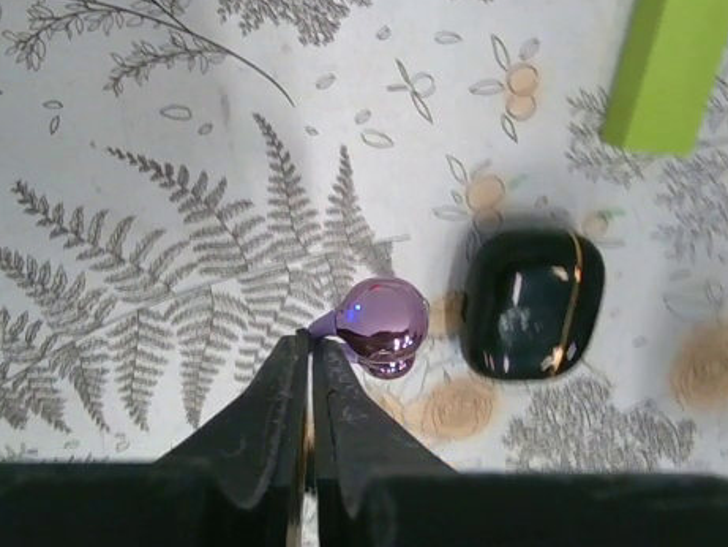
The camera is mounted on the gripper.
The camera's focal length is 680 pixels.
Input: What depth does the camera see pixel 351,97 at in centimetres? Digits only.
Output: 20.0
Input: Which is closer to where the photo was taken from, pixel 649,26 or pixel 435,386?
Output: pixel 649,26
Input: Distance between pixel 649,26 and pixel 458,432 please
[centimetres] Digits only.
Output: 15.2
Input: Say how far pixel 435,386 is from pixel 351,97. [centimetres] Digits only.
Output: 10.9
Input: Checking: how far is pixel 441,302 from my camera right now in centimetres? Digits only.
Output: 23.5
